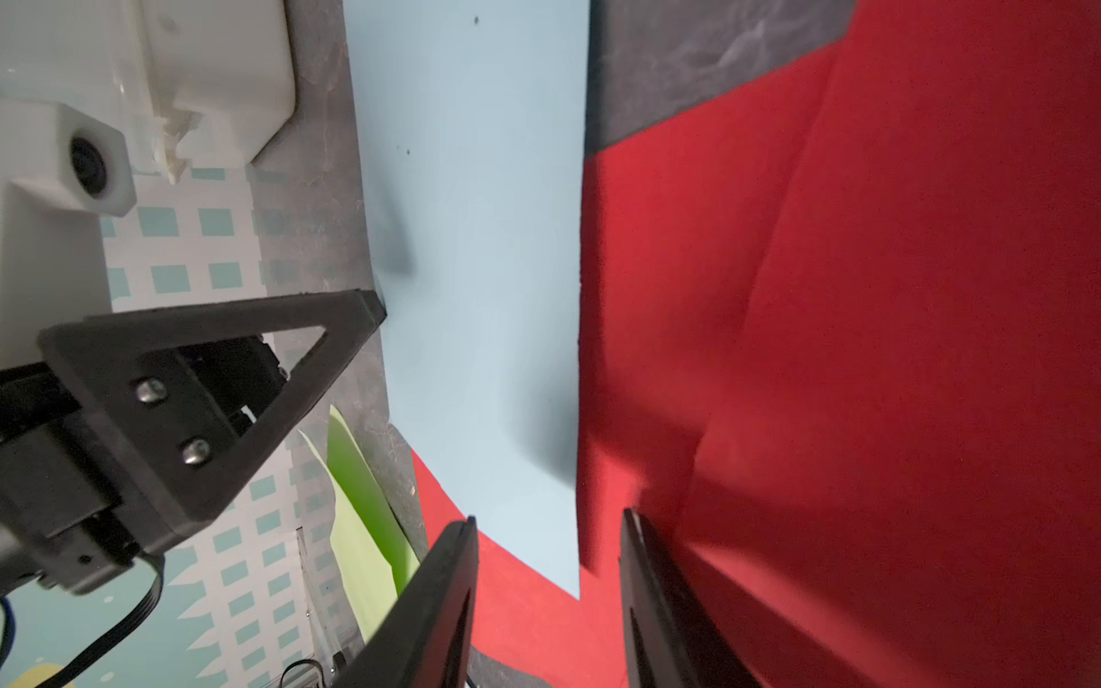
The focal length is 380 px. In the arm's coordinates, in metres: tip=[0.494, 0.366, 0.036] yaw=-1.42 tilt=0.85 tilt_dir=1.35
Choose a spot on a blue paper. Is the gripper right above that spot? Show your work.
Blue paper: pixel (468, 73)
Spot straight below the gripper: (594, 516)
Error right in the picture ≈ -0.040 m
Error up in the picture ≈ 0.114 m
Picture right, in the arm's axes = (cos(yaw), sin(yaw)) = (cos(-1.42), sin(-1.42)) = (0.150, -0.989)
Picture up, in the arm's axes = (-sin(yaw), cos(yaw)) = (0.989, 0.150)
Move = error right * picture right + error up * picture up = -0.040 * (0.150, -0.989) + 0.114 * (0.989, 0.150) = (0.107, 0.057) m
Goal = tip + move = (0.494, 0.366) + (0.107, 0.057) = (0.601, 0.423) m
Length of the move = sqrt(0.107^2 + 0.057^2) = 0.121 m
Lined up (within 0.02 m)? 0.121 >= 0.02, so no
